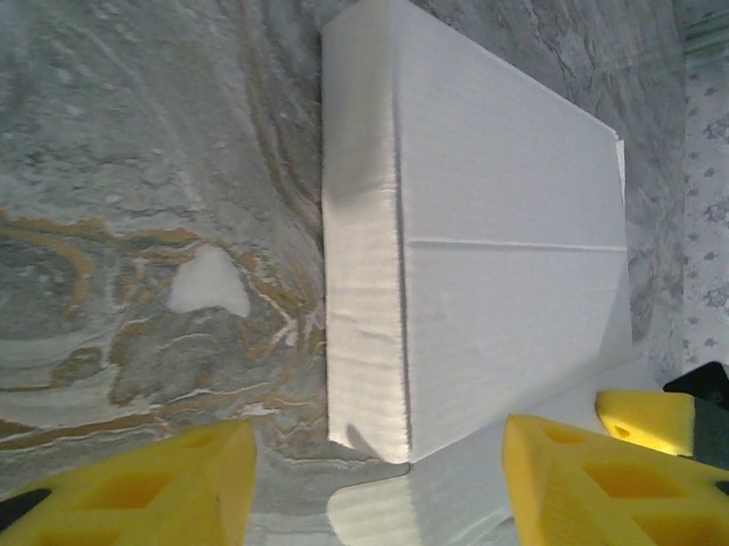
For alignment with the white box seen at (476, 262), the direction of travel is right.
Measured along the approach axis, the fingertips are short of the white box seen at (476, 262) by 6.5 cm.
